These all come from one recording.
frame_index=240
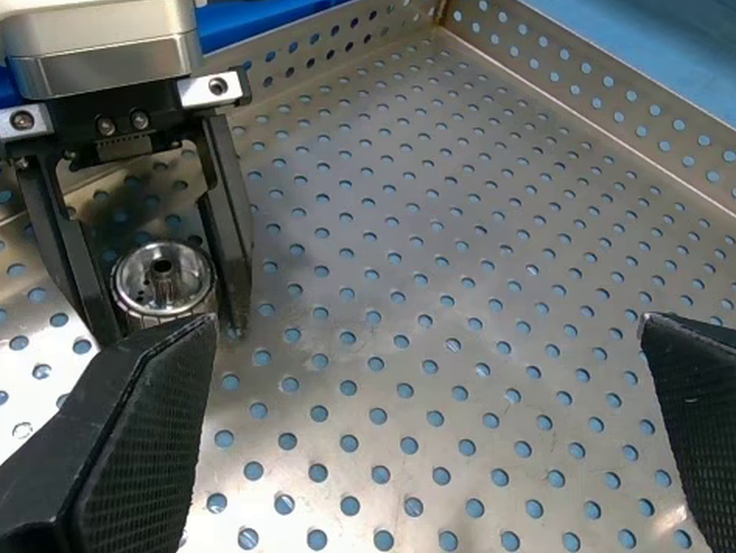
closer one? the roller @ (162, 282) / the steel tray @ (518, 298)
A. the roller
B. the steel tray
A. the roller
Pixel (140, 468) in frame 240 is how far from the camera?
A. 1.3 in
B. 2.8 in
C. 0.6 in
B. 2.8 in
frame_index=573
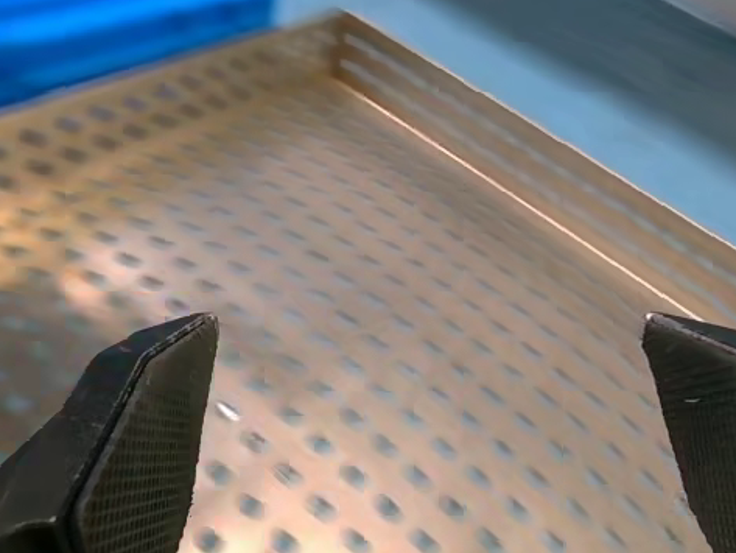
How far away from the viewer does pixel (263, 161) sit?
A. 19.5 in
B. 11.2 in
B. 11.2 in
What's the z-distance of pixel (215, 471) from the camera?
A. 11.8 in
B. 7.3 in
B. 7.3 in
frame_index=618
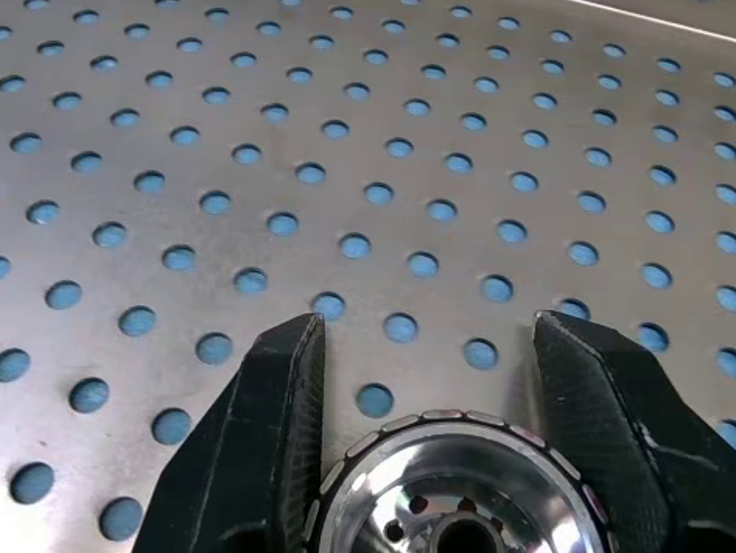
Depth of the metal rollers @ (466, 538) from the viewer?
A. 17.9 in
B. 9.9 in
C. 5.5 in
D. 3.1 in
D. 3.1 in
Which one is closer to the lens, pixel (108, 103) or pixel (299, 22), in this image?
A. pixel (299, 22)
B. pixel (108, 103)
B. pixel (108, 103)
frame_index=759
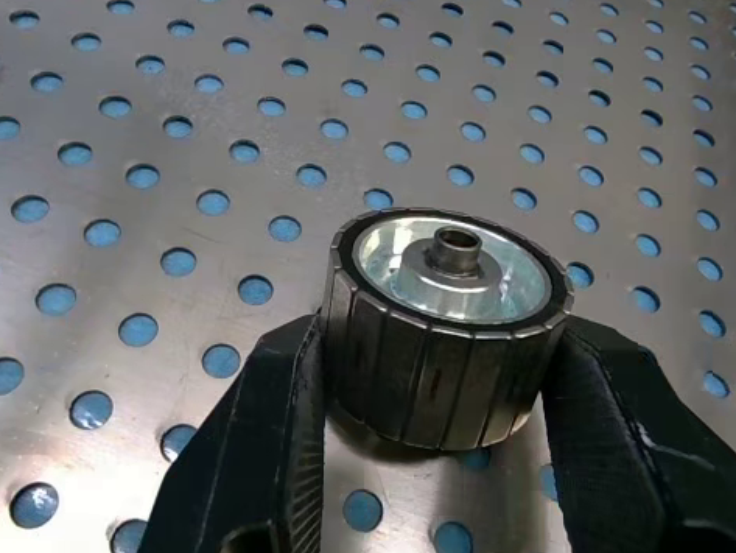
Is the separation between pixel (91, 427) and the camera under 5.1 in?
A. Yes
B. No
A. Yes
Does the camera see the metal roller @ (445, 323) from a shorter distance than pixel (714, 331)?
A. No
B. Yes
B. Yes
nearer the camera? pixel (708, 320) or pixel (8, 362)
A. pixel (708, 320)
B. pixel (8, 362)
B. pixel (8, 362)
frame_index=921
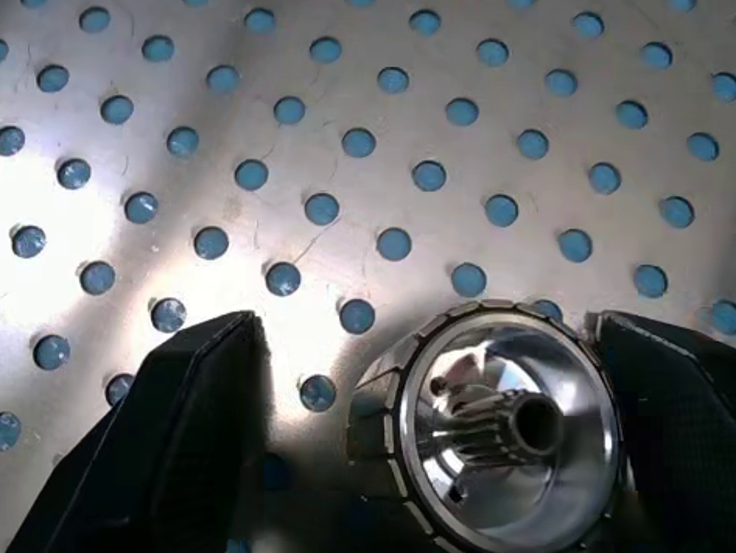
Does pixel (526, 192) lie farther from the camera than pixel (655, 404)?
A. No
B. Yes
B. Yes
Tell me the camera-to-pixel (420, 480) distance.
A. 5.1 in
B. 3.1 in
B. 3.1 in
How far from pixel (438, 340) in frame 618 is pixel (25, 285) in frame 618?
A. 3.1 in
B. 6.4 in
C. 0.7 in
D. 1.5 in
A. 3.1 in
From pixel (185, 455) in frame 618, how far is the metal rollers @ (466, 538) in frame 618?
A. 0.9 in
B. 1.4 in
B. 1.4 in
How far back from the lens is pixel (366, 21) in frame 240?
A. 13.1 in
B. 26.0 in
A. 13.1 in
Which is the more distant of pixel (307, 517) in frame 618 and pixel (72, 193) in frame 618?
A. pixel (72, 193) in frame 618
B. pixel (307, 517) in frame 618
A. pixel (72, 193) in frame 618
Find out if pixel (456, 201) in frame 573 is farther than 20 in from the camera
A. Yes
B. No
B. No
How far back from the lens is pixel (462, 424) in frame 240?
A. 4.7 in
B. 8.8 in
B. 8.8 in
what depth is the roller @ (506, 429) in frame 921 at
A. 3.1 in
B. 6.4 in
A. 3.1 in
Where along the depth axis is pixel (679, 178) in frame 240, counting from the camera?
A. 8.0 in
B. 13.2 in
B. 13.2 in
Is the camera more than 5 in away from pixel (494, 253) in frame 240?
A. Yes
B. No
A. Yes
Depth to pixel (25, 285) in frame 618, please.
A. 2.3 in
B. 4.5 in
B. 4.5 in
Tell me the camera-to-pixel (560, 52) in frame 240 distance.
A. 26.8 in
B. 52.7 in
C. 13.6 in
C. 13.6 in
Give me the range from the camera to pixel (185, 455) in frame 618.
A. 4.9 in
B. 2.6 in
B. 2.6 in
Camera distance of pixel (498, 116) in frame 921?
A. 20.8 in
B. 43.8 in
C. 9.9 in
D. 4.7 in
D. 4.7 in
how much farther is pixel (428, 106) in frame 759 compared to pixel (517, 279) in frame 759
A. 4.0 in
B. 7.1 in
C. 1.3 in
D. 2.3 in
D. 2.3 in
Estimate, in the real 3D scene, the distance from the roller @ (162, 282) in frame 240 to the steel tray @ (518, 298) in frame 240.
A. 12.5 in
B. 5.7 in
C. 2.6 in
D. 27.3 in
B. 5.7 in
